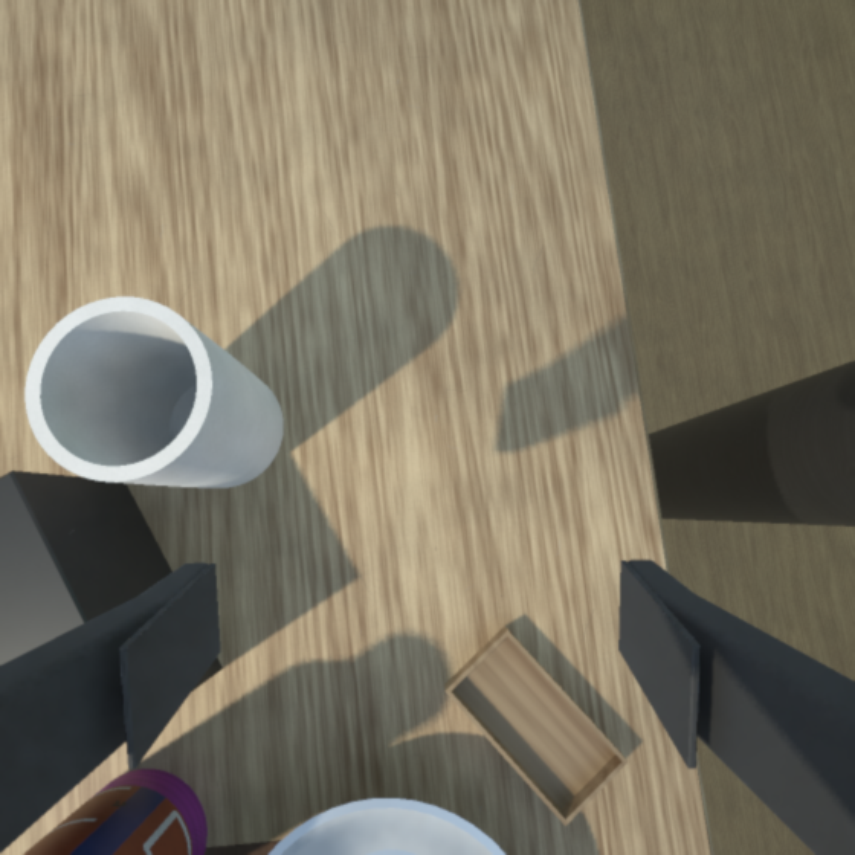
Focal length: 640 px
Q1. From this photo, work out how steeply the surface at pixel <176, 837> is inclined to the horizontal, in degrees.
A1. about 90°

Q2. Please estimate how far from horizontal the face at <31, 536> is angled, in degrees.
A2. about 1°

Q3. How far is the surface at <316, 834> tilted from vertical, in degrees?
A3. about 43°

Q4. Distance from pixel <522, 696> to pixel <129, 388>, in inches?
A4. about 7.2 in

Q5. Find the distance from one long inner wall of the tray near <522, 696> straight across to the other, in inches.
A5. about 1.2 in

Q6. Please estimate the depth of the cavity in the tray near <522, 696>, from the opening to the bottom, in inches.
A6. about 0.3 in

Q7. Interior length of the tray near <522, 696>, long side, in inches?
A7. about 2.4 in

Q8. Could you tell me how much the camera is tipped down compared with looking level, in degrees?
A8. about 83°

